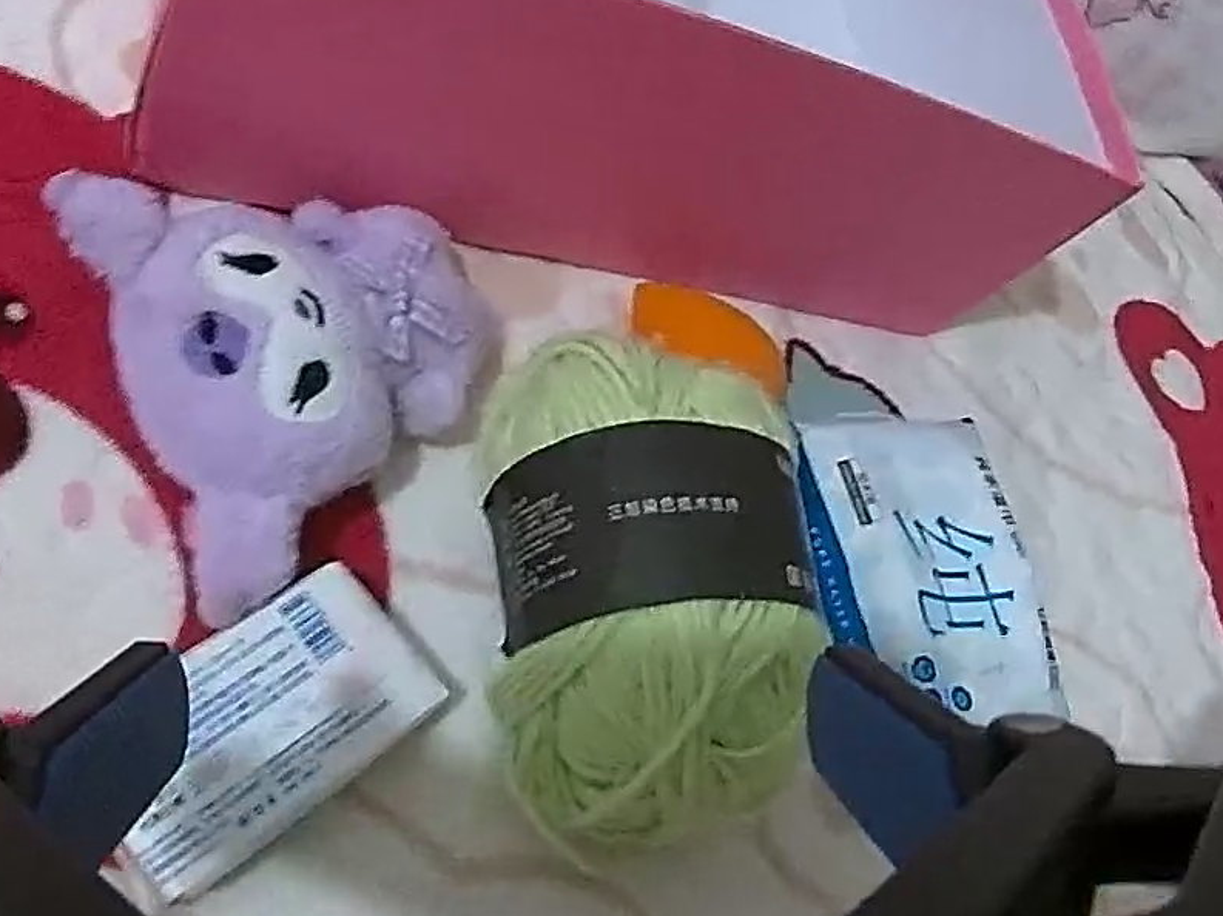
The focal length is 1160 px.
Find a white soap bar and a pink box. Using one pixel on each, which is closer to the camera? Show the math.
White soap bar: at (290, 730), depth ≈ 23.0 cm
Pink box: at (630, 121), depth ≈ 27.7 cm
Depths: 23.0 < 27.7
Closer: white soap bar
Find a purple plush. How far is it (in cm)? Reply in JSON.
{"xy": [290, 352], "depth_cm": 25.2}
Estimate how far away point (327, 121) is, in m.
0.274
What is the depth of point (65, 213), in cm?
24.6
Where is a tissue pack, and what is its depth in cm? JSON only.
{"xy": [938, 583], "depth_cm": 31.5}
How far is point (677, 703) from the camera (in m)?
0.219
